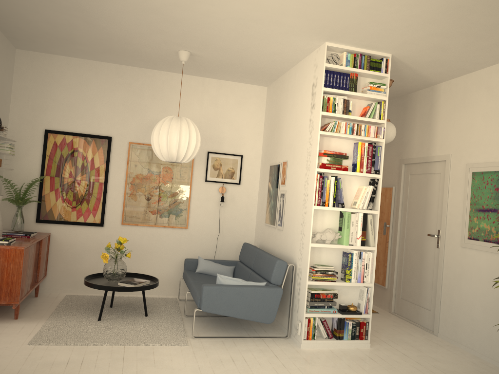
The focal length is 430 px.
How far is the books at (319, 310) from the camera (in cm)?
421.4
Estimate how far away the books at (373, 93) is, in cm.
436.7
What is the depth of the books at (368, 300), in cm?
431.7
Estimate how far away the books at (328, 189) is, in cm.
423.5
